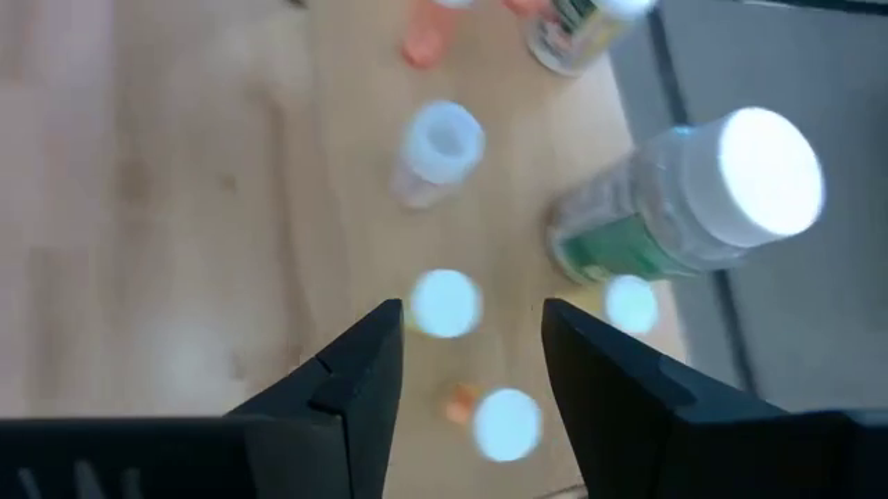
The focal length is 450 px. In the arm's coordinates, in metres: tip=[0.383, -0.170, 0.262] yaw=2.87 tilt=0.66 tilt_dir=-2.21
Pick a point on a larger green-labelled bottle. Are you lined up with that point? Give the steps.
Larger green-labelled bottle: pixel (680, 196)
Where the gripper would land if lowered vertically: (364, 348)
Gap right in the picture ≈ 0.088 m
Gap up in the picture ≈ 0.049 m
Picture right, in the arm's axes = (cos(yaw), sin(yaw)) = (cos(2.87), sin(2.87)) = (-0.963, 0.268)
Picture up, in the arm's axes = (-sin(yaw), cos(yaw)) = (-0.268, -0.963)
Move = gap right × picture right + gap up × picture up = 0.088 × (-0.963, 0.268) + 0.049 × (-0.268, -0.963) = (-0.098, -0.024) m
Target = tip + move = (0.383, -0.170) + (-0.098, -0.024) = (0.285, -0.194) m
Distance to move = √((-0.098)² + (-0.024)²) = 0.101 m
Lined up (within 0.02 m)? 0.101 ≥ 0.02, so no
